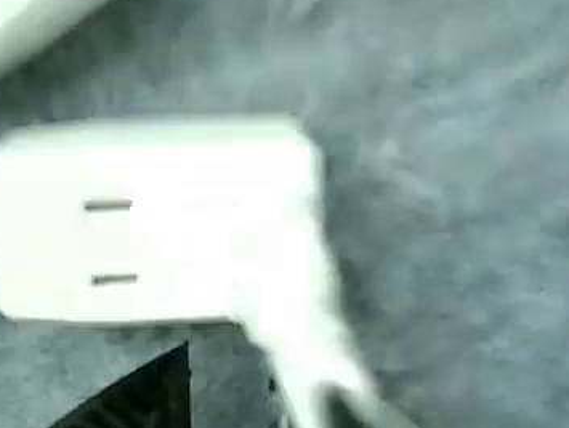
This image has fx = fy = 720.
Prompt: please estimate depth for the grey carpet near (552,162)
I need it in centimetres. Round it. Answer in JSON.
Response: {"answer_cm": 11}

Prompt: In this picture, how far from the camera is the spot at pixel (114,343), in centimetres? Round it. Answer in JSON.
Response: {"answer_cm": 11}

Prompt: How far back from the lens is the spot at pixel (377,343), in centimetres? Round it. Answer in JSON.
Response: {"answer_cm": 11}

Prompt: Is the spot at pixel (454,149) less than 5cm from the camera? Answer in JSON.
Response: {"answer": false}

Prompt: Where along the depth axis is the spot at pixel (106,28), counting from the camera, in centimetres? Round it. Answer in JSON.
Response: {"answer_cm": 10}

Prompt: Find the depth of the spot at pixel (177,32). I need it in centimetres. Round it. Answer in JSON.
Response: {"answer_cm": 10}

Prompt: what is distance of the spot at pixel (205,113) to the camera
I need it in centimetres. Round it. Answer in JSON.
Response: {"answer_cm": 10}

Prompt: Straight-line distance, the spot at pixel (377,343) to the grey carpet near (552,162), in centimetres? Round it. Answer in JSON.
Response: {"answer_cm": 4}

